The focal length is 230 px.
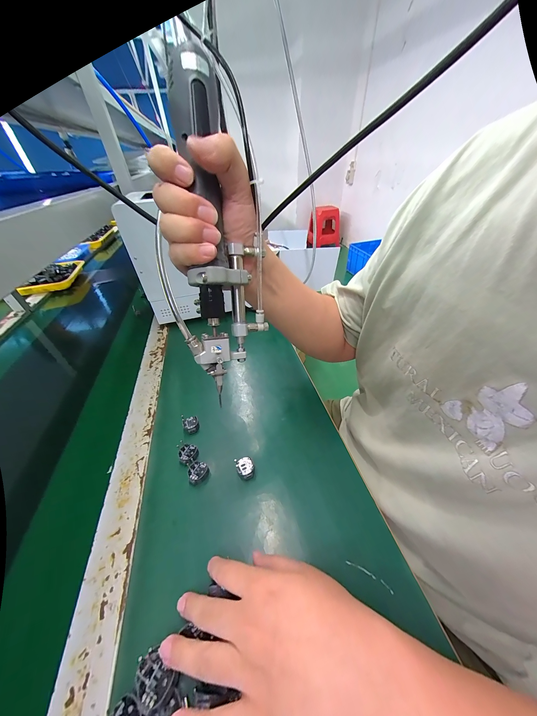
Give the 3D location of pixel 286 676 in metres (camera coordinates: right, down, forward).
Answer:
(0.012, 0.210, 0.152)

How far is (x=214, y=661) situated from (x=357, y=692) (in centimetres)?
10.9

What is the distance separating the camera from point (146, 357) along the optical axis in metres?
0.526

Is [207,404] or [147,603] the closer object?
[147,603]

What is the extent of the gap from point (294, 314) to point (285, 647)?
0.301 metres

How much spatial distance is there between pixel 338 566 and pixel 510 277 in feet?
1.030

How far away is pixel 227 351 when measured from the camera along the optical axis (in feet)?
0.735

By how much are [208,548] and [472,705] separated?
8.99 inches

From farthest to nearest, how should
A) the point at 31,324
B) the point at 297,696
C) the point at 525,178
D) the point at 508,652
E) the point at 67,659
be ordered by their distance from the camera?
1. the point at 31,324
2. the point at 508,652
3. the point at 67,659
4. the point at 525,178
5. the point at 297,696

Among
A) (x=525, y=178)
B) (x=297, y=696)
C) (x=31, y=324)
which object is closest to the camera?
(x=297, y=696)

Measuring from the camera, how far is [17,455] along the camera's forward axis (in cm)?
69.8

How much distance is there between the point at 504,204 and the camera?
17.5cm

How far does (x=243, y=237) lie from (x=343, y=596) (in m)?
0.312

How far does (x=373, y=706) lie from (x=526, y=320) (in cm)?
25.6

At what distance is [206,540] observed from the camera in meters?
0.269

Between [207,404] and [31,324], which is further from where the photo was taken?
[31,324]

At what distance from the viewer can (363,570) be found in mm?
247

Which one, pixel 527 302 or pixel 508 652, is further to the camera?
pixel 508 652

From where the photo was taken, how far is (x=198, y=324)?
0.638m

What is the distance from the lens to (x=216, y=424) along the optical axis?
1.282ft

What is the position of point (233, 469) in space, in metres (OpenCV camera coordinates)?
(-0.051, 0.161, 0.330)

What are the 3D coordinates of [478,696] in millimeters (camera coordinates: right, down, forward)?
(124, 200, 136)

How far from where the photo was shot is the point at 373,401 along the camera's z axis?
35.4cm
